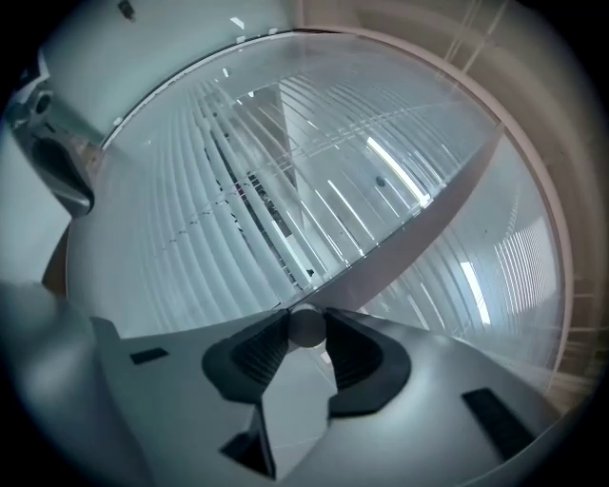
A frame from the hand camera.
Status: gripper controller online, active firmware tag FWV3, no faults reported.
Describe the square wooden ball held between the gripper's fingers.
The thing between the fingers isn't a square wooden ball; it is a small round grey knob.
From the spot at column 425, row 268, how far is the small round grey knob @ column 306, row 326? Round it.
~15 cm
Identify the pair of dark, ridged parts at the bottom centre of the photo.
They are the fingers of the gripper.
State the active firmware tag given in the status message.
The active firmware tag is FWV3.
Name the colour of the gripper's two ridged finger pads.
Black
